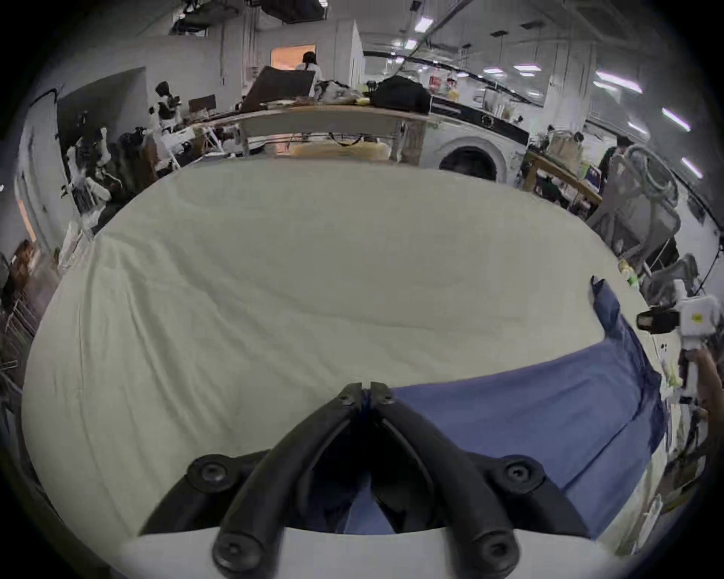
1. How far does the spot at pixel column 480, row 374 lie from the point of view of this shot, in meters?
0.178m
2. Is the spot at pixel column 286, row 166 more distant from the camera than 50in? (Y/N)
N
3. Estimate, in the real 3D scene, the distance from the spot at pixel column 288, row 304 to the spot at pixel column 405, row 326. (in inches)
4.7in
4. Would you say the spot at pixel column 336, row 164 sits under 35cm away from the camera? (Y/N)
N
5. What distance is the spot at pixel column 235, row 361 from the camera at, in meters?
0.165m
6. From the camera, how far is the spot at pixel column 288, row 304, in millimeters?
212mm
